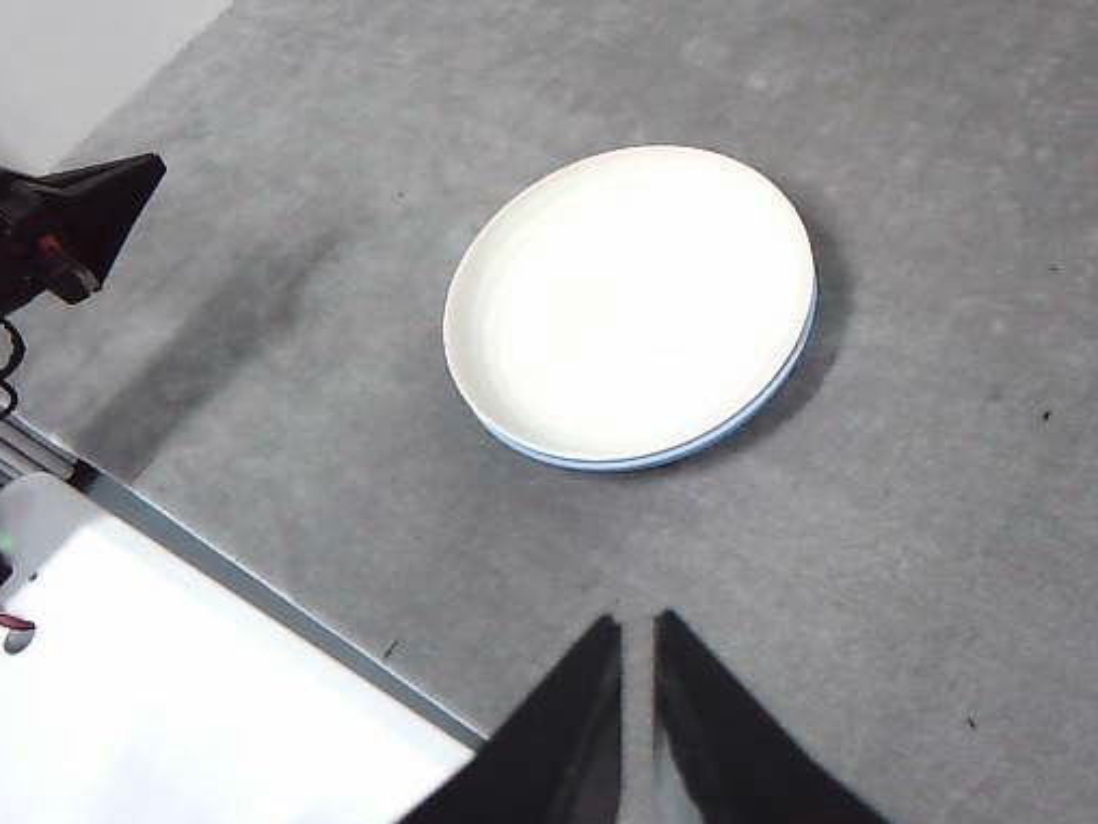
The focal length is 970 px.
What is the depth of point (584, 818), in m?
0.088
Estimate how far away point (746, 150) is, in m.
0.594
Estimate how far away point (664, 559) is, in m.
0.462
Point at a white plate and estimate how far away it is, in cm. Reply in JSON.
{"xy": [627, 312], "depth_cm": 53.5}
